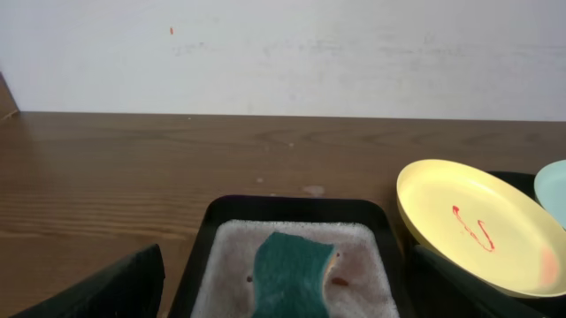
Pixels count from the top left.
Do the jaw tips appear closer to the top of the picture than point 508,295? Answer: yes
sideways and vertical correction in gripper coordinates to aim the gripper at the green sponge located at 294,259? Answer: right: 0.8 cm and down: 12.2 cm
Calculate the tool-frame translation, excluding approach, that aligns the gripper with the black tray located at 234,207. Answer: left: 5.7 cm and down: 11.9 cm
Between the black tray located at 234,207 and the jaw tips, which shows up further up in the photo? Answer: the black tray located at 234,207
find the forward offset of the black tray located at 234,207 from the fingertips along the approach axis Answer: 19.7 cm
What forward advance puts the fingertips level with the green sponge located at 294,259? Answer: 12.1 cm
